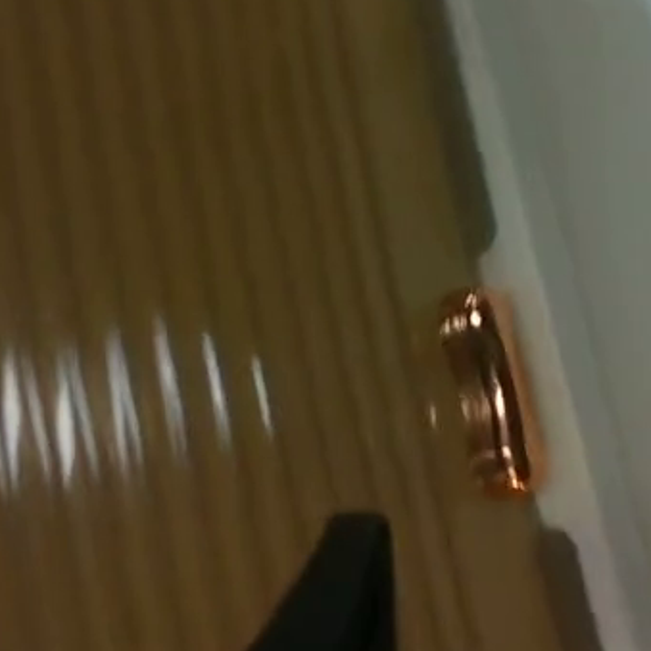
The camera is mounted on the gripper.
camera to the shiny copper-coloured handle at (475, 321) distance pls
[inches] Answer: 9.9 inches
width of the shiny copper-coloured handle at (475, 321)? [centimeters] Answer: 1.4 centimeters
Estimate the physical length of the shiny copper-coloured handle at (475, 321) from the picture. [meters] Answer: 0.044 meters
